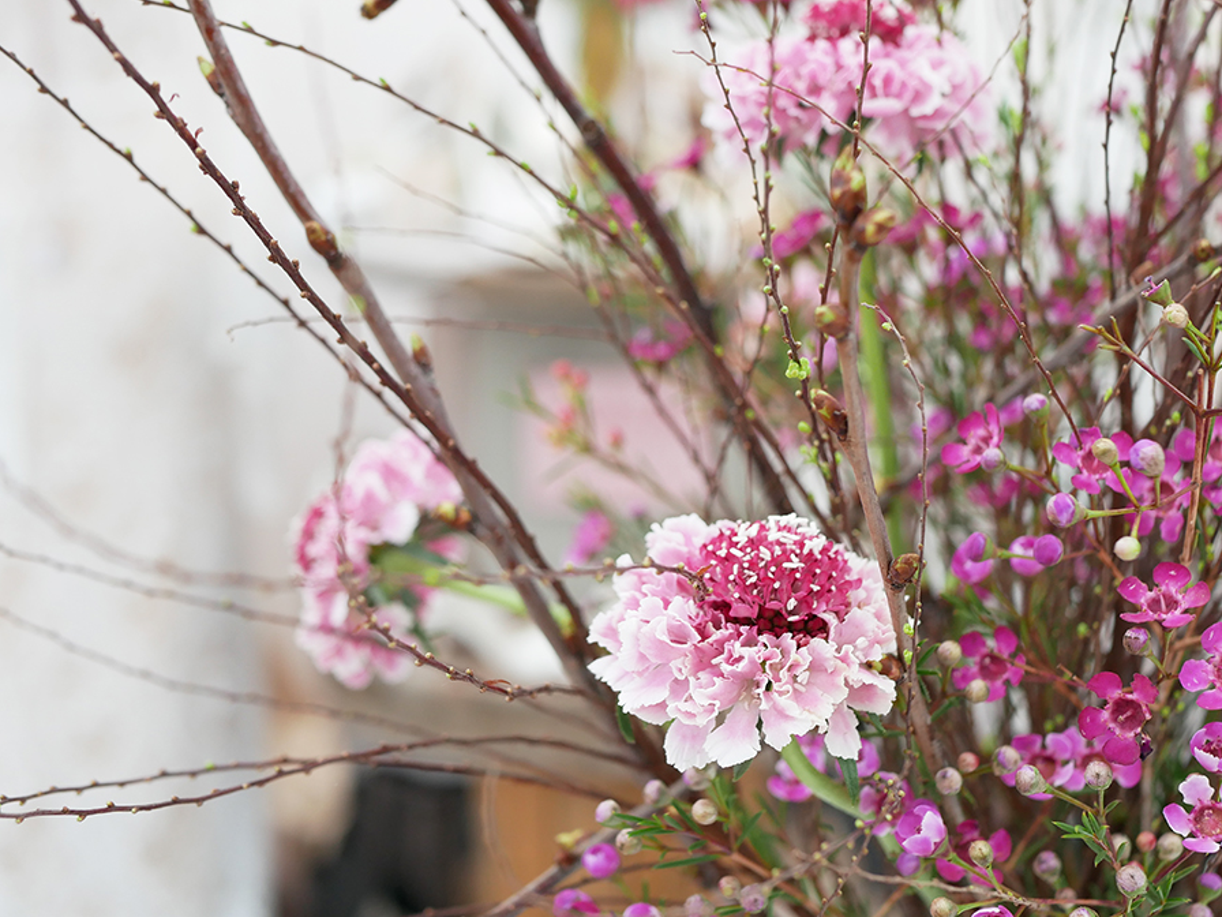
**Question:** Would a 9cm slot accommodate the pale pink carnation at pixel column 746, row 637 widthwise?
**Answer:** yes

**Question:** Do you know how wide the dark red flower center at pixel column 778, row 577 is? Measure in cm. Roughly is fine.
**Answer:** I'd say 3cm.

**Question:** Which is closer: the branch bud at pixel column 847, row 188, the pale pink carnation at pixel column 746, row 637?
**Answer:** The branch bud, by the look of it.

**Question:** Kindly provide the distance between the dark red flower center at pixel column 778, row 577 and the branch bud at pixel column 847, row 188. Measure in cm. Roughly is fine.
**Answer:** It comes to 9cm.

